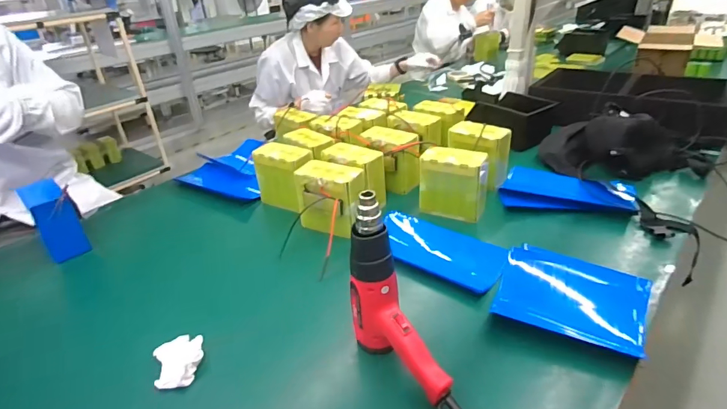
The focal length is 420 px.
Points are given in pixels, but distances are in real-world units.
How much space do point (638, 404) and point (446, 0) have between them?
6.664ft

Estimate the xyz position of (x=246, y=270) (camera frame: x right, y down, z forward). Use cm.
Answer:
(-24.0, 13.5, 86.1)

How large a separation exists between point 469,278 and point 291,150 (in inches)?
20.48

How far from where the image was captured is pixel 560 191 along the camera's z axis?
1.021 meters

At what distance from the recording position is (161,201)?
1.148 m

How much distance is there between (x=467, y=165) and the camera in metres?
0.891

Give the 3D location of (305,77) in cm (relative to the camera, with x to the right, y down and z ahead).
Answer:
(-23.5, -51.5, 170.6)

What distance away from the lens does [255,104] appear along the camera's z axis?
168.9 cm

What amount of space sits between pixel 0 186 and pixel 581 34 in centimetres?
264.9

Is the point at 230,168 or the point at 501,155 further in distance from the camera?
the point at 230,168

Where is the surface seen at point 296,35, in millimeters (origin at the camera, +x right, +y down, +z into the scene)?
(-263, -663, 1652)

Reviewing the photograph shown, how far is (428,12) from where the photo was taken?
2260 millimetres

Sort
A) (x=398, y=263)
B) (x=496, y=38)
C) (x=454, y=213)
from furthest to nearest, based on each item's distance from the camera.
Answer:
(x=496, y=38), (x=454, y=213), (x=398, y=263)

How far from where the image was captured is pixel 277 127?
4.135 ft

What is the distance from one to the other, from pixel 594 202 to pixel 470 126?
0.339 metres

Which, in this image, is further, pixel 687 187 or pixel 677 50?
pixel 677 50

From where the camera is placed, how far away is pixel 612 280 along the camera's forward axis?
0.761 metres

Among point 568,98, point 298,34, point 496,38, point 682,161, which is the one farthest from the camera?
point 496,38

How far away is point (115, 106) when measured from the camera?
7.916 ft

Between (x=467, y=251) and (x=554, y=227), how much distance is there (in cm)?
24.8

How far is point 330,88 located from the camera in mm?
1842

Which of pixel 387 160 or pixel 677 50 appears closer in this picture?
pixel 387 160

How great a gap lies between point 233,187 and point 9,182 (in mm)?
547
